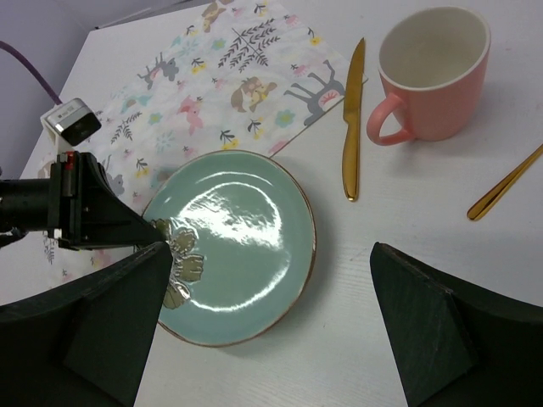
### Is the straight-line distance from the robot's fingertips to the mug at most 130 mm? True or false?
False

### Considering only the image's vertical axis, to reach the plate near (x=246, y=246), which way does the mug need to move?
down

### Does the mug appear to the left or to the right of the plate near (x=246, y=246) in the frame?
right

